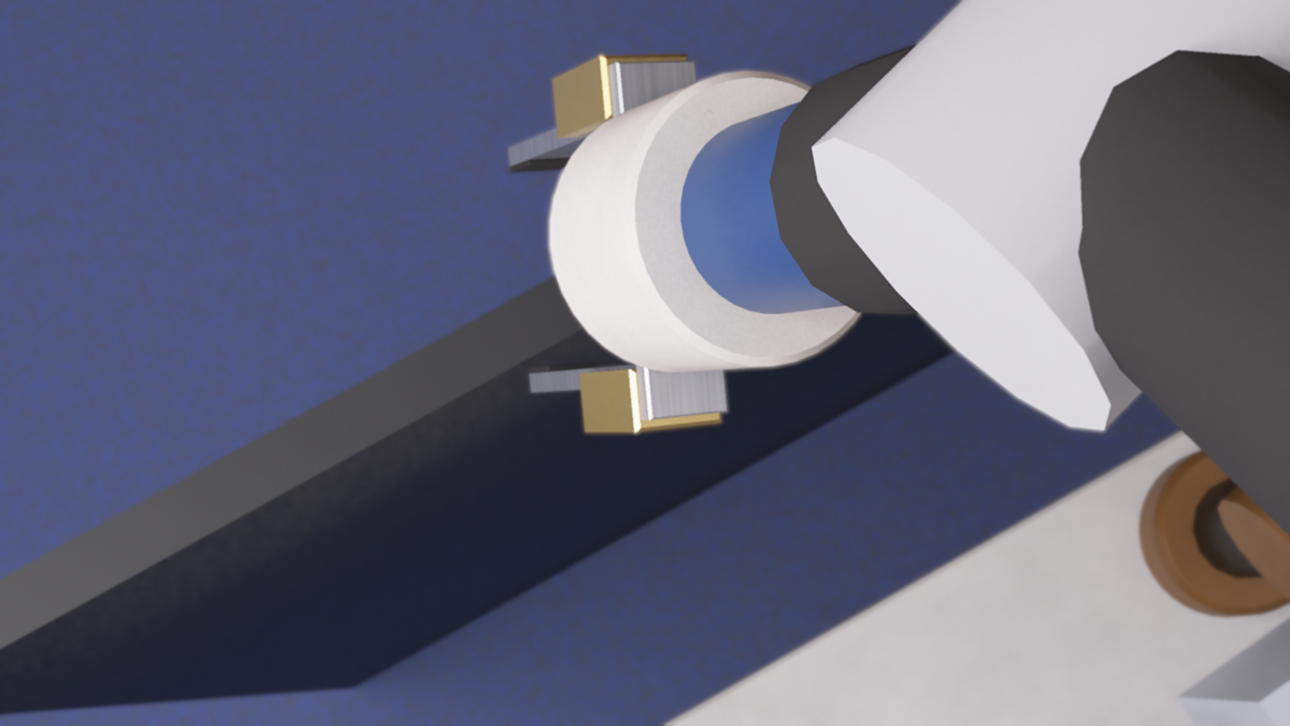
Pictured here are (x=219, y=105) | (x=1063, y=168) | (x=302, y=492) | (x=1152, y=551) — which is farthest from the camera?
(x=219, y=105)

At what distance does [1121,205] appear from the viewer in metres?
0.264

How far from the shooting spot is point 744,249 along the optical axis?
1.256 feet

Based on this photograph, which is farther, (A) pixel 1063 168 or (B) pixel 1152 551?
(B) pixel 1152 551

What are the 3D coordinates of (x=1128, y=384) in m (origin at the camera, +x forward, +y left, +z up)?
(0.285, -0.072, -0.003)

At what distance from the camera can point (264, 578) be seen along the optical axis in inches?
30.14

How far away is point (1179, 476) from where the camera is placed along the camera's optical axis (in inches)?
33.28

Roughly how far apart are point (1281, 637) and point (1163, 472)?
89 millimetres

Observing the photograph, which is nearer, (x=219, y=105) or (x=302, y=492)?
(x=302, y=492)

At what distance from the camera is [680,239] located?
1.341 feet

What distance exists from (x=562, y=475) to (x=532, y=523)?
147 millimetres

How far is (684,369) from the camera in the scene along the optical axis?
1.462 ft

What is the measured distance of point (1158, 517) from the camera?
2.770 feet

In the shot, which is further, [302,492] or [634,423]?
[302,492]

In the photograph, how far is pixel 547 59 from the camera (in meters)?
1.672

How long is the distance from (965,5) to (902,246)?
39mm

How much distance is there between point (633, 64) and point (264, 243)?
123.3 cm

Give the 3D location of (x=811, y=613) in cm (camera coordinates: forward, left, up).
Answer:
(159.6, -13.9, -20.9)

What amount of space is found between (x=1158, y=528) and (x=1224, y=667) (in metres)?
0.073

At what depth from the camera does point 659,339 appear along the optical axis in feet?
1.381

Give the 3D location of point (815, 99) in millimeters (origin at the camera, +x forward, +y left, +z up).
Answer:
(357, -32, 49)

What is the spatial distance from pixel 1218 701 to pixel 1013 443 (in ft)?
2.701

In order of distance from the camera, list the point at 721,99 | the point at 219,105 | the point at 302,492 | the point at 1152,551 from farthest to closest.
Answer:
the point at 219,105, the point at 1152,551, the point at 302,492, the point at 721,99
